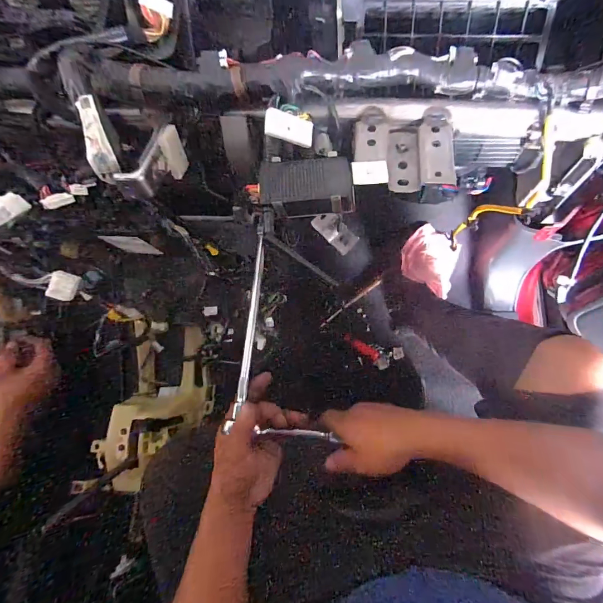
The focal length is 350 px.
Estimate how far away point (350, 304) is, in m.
0.88
